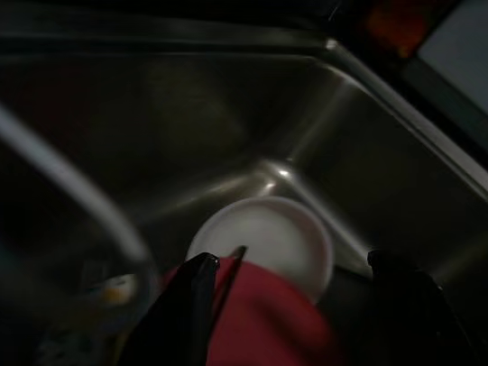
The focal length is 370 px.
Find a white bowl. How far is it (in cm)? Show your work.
Pixel: (264, 242)
Endpoints: (208, 219), (334, 262)
Size in pixels = √((334 - 208)² + (262 - 219)²) = 133 px
Real size ≈ 14.3 cm
Depth = focal length × real size / size in pixels = 370 × 14.3 / 133 = 39.8 cm
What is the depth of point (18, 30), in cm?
18.9
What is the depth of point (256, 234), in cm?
40.7
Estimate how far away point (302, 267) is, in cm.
41.4
